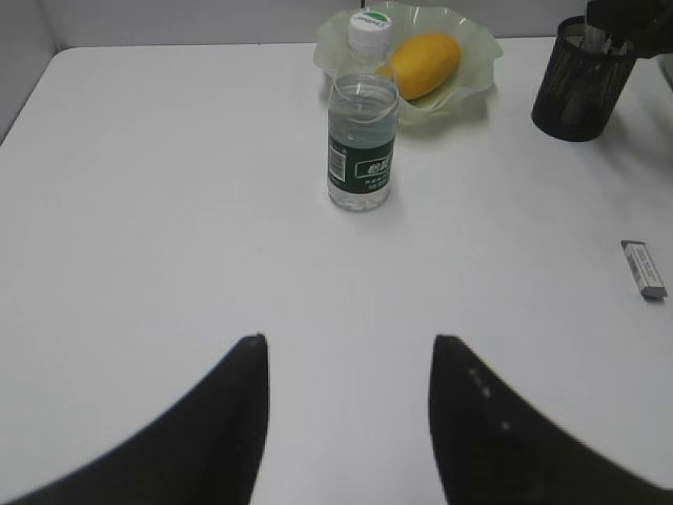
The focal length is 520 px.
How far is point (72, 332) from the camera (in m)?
0.393
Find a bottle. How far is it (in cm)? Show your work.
Position in the image: (365, 99)
Opposite edges: (329, 110), (398, 110)
Span in pixels = 398 − 329 = 69 px
True span ≈ 5.5 cm
Distance from the camera = focal length × true span ÷ span in pixels = 520 × 5.5 ÷ 69 = 41.4 cm
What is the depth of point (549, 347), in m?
0.390
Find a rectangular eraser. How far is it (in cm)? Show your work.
Position in the image: (650, 284)
Opposite edges: (631, 241), (656, 297)
Span in pixels = √((656 − 631)² + (297 − 241)²) = 61 px
True span ≈ 5.4 cm
Distance from the camera = focal length × true span ÷ span in pixels = 520 × 5.4 ÷ 61 = 46.0 cm
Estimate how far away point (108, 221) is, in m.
0.470
